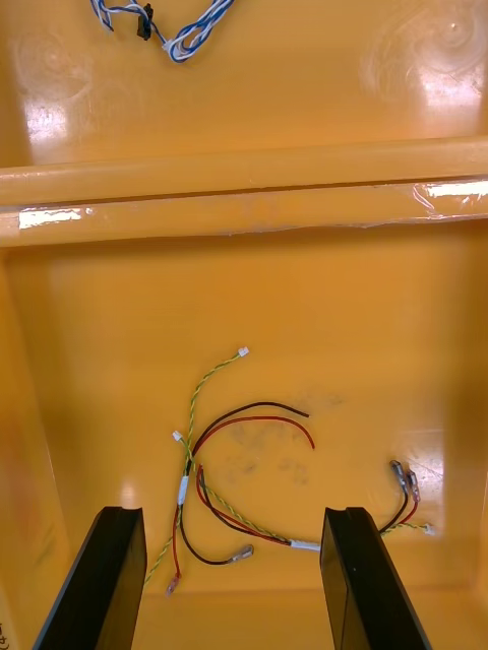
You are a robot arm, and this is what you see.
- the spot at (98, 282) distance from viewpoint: 24.2 cm.
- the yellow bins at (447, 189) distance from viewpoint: 16.3 cm.
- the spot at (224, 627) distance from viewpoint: 28.4 cm.
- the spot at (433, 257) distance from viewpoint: 23.4 cm.
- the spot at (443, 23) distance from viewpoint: 20.2 cm.
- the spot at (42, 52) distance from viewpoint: 20.8 cm.
